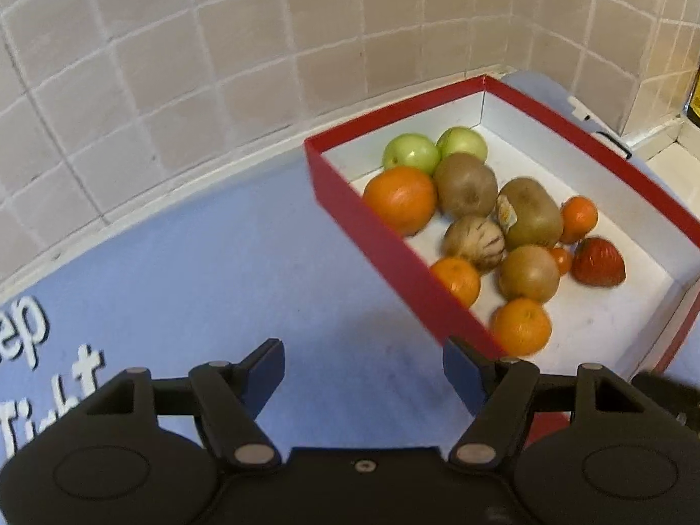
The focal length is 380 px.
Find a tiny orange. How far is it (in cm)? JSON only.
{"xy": [457, 274], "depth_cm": 24.8}
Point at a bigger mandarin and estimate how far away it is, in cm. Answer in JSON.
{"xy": [401, 194], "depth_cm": 27.7}
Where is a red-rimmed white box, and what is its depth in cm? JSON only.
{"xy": [632, 327], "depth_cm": 24.1}
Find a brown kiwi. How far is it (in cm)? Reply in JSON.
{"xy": [465, 183], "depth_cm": 27.5}
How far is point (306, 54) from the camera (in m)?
0.32
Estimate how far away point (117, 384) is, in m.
0.08
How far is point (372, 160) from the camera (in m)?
0.35
